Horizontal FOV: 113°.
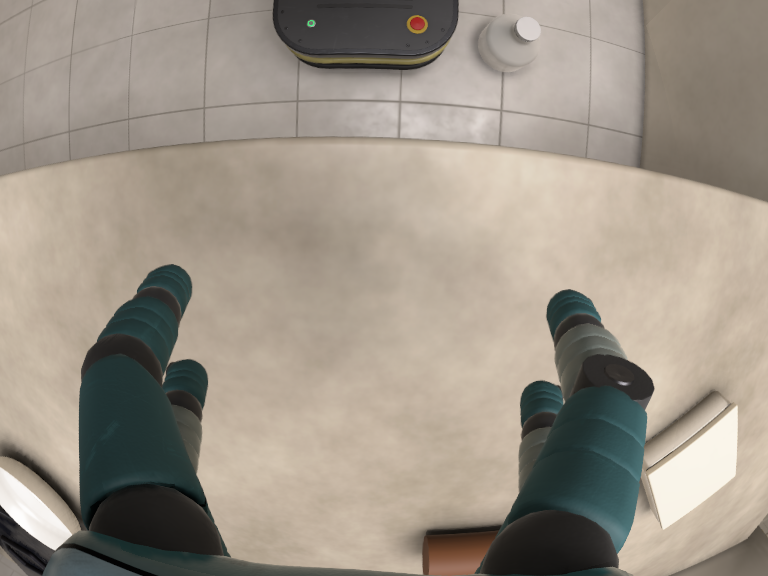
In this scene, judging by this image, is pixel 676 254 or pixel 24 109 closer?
pixel 676 254

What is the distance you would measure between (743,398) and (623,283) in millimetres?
285

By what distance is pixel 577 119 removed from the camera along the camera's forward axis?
3.388ft

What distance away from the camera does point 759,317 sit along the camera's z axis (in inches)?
10.59

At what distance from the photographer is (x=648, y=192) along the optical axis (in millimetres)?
231

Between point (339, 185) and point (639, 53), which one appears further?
point (639, 53)

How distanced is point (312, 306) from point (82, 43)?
150.5 cm

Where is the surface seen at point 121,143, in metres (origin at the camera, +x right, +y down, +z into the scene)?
(-0.888, -0.489, 1.041)

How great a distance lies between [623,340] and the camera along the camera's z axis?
273mm

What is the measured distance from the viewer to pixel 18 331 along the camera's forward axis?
0.271 meters

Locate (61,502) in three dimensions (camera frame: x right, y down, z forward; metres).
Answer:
(-0.436, 0.290, 0.338)

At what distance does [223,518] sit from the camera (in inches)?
13.79

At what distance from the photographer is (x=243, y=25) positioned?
3.051ft

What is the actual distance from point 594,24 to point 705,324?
1.154 m

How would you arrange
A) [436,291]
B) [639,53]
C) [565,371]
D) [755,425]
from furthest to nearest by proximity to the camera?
[639,53]
[755,425]
[436,291]
[565,371]

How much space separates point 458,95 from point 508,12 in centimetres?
32.6

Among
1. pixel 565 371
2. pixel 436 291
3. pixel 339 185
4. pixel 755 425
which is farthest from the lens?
pixel 755 425

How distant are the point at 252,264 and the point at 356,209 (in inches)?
3.12

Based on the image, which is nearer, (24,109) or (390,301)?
(390,301)

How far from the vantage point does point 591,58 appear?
95.8 cm

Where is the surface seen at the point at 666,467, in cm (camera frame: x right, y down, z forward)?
(27.7, 17.6, 28.1)

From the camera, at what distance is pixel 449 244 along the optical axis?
246 millimetres

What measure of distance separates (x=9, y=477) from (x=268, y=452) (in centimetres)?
50.6
